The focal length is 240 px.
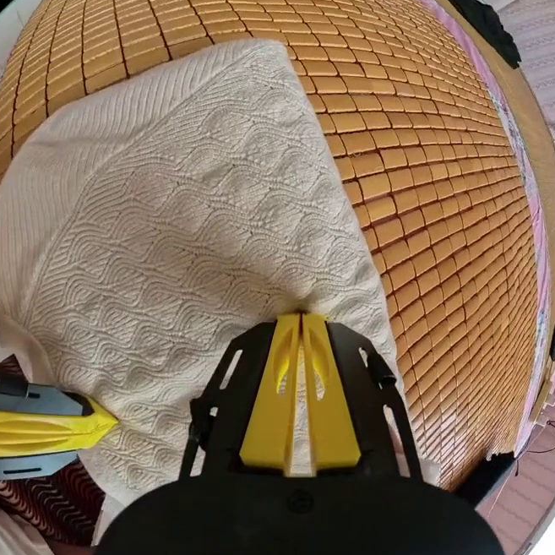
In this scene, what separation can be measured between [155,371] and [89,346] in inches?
1.86

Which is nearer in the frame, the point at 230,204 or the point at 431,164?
the point at 230,204

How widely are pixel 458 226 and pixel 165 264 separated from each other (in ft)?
0.999

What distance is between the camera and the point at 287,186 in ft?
0.535

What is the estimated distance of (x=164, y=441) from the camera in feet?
0.434

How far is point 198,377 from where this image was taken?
0.142 meters

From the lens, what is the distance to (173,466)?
0.432ft

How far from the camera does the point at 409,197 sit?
8.32 inches

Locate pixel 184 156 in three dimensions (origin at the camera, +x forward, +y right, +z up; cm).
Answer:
(14.4, -6.2, 8.1)

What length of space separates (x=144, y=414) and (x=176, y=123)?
0.199 metres

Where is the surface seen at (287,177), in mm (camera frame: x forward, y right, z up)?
(163, 6, 71)

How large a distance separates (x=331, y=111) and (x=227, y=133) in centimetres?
10.5

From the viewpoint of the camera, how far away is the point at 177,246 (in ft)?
0.466

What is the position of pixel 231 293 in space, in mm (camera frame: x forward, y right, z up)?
(151, -30, -10)

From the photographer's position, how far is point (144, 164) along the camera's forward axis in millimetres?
136

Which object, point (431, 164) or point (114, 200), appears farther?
point (431, 164)

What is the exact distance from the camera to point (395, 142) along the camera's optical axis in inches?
8.26

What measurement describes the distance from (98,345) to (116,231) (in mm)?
72

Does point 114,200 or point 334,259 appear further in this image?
point 334,259

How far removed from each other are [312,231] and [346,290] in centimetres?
5.0

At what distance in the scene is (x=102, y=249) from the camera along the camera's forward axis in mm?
128
